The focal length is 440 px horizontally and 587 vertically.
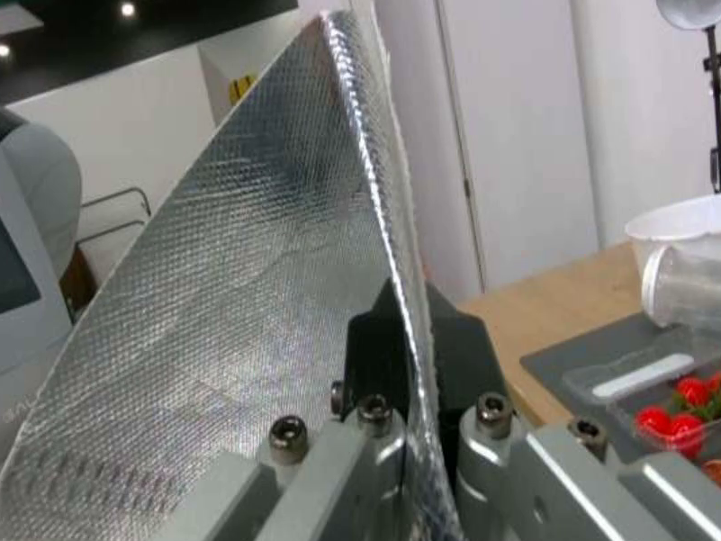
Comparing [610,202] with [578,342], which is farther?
[610,202]

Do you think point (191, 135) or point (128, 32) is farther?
point (128, 32)

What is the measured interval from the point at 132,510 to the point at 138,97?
3.52m

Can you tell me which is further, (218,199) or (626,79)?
(626,79)

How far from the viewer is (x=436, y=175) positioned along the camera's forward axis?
1482mm

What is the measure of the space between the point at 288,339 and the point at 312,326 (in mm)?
11

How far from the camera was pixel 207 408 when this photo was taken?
17.5cm

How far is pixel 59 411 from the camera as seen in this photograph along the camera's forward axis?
0.504 feet

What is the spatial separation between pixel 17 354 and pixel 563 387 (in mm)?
572

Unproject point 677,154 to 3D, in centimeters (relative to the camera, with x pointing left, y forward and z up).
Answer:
(-78.6, 105.8, 21.6)

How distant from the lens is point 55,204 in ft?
1.42

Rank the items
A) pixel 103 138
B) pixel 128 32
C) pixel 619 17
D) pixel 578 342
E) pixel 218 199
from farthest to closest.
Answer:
pixel 128 32 > pixel 103 138 > pixel 619 17 > pixel 578 342 > pixel 218 199

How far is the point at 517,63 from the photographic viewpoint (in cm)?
131.1

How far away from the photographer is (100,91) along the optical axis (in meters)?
3.17

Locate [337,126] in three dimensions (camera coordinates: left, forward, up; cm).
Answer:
(0.8, 16.1, 3.9)

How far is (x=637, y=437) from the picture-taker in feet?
1.37

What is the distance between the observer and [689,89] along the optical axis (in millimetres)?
986

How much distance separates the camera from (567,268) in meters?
0.96

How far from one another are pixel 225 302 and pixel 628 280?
0.83 metres

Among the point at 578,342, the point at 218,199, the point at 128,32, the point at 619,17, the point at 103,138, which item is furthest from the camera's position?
the point at 128,32

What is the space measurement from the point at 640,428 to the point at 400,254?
0.42 meters

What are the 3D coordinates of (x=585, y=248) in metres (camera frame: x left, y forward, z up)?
(-0.742, 1.413, 0.053)

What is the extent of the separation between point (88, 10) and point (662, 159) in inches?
202.62
